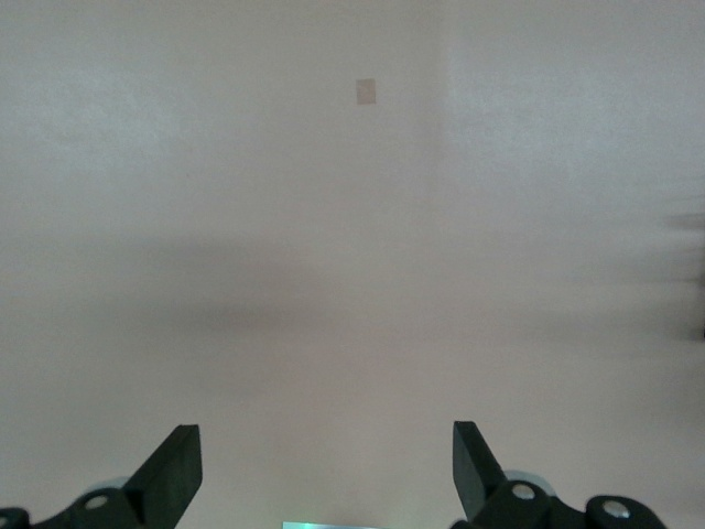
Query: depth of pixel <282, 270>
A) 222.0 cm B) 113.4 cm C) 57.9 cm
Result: C
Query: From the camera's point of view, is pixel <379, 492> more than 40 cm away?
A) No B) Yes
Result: B
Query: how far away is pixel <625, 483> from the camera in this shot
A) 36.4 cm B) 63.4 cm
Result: B
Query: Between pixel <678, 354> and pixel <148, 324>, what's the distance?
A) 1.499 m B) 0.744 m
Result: B
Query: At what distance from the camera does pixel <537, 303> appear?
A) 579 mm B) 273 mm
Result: A
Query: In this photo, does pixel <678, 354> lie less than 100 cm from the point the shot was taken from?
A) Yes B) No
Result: A
